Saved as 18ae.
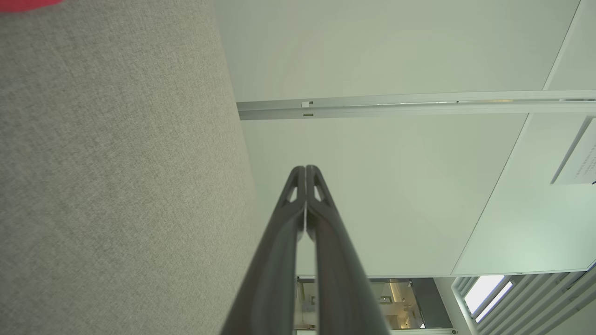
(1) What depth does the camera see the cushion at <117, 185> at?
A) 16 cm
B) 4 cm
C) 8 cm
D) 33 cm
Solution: A)
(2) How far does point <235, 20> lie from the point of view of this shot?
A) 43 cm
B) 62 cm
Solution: B)
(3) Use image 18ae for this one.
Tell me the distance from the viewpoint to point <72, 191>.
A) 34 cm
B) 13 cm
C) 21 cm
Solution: B)
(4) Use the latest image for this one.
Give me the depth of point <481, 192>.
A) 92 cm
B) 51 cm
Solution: A)
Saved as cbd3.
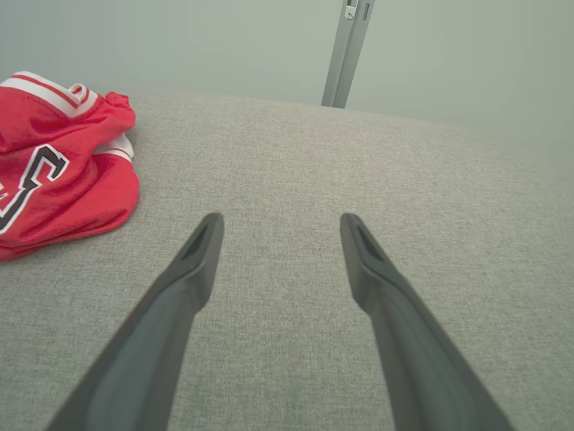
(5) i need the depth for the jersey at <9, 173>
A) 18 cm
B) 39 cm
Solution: A)
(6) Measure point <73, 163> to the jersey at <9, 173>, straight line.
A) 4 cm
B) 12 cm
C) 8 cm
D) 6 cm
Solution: A)
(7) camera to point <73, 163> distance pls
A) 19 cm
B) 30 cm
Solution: A)
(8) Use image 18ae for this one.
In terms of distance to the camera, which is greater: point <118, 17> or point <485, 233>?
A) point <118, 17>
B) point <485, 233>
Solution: B)
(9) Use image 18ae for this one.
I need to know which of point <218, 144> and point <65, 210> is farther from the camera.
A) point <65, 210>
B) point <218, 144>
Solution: B)
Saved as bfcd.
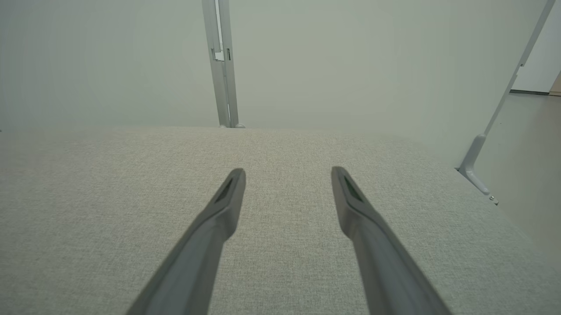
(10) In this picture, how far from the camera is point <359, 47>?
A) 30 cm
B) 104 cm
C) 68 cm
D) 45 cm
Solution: C)
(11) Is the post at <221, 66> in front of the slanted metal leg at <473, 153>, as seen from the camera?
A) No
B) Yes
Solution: B)
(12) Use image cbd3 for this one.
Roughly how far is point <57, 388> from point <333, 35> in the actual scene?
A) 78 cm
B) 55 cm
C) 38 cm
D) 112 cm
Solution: A)
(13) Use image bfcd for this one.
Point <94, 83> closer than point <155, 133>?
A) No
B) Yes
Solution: A)
